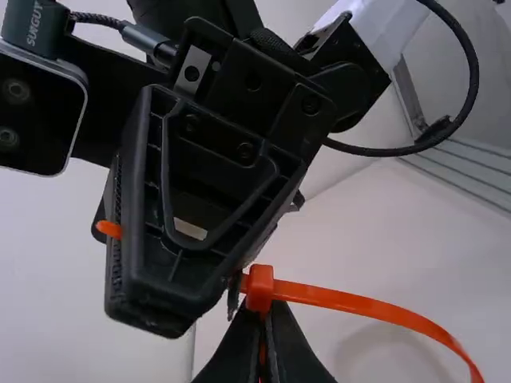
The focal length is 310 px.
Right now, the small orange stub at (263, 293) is 1.9 cm from the gripper tips.
